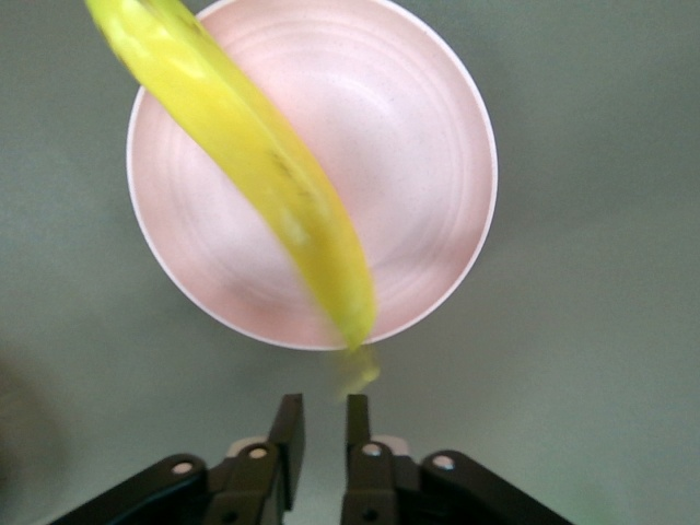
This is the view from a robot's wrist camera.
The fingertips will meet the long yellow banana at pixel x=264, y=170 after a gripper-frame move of 3 centimetres left, 10 centimetres up and 3 centimetres forward.
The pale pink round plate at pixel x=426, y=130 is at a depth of 23 centimetres.
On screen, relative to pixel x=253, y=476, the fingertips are higher.
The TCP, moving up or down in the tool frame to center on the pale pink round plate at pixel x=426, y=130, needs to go 12 centimetres up.
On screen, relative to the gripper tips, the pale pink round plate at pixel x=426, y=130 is higher.
